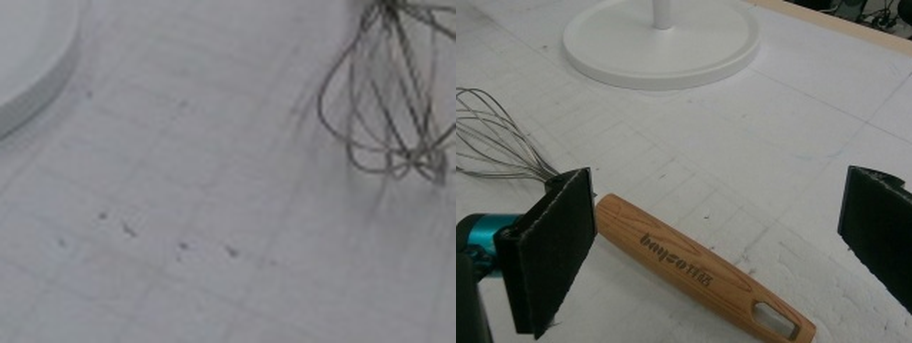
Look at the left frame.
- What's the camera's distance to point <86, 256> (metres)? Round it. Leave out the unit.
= 0.21
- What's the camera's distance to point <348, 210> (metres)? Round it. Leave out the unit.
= 0.25
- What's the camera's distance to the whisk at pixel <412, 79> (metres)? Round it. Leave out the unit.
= 0.32
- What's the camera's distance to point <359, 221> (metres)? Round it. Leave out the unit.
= 0.25
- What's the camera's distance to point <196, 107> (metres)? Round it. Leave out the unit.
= 0.28
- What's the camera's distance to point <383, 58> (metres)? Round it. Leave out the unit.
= 0.33
